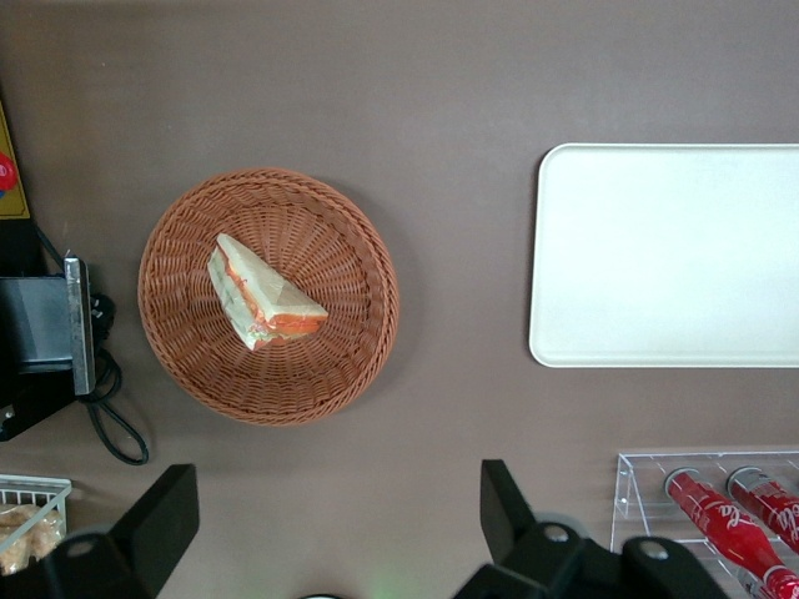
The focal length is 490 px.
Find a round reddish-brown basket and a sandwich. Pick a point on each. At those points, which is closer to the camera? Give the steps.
Round reddish-brown basket: at (290, 217), depth ≈ 56.0 cm
Sandwich: at (267, 311), depth ≈ 46.9 cm
Depths: 46.9 < 56.0
Answer: sandwich
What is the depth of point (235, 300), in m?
0.499
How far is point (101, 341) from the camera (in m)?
0.593
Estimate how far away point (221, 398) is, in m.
0.575
